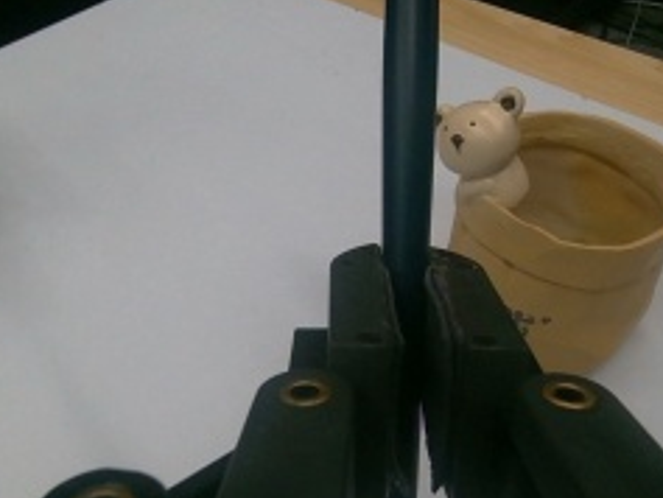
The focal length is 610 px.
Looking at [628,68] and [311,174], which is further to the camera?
[628,68]

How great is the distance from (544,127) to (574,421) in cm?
19.1

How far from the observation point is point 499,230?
202 mm

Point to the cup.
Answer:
(580,242)

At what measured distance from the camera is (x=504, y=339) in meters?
0.077

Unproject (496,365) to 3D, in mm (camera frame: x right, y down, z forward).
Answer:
(20, 14, 74)

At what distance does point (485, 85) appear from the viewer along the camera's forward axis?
38.8cm

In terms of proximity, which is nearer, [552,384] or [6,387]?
[552,384]

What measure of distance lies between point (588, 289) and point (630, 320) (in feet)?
0.111

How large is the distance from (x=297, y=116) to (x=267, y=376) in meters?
0.192

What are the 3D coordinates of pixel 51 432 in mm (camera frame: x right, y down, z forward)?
(-116, 76, 252)

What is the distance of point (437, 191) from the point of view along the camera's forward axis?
0.325 metres

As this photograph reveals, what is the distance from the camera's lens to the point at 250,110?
401mm

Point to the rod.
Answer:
(407,110)

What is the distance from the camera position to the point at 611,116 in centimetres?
35.1

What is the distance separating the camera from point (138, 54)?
18.60 inches

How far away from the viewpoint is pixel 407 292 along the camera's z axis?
99 mm

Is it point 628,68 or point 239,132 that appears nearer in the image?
point 239,132

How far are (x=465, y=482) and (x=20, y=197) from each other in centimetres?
35.9
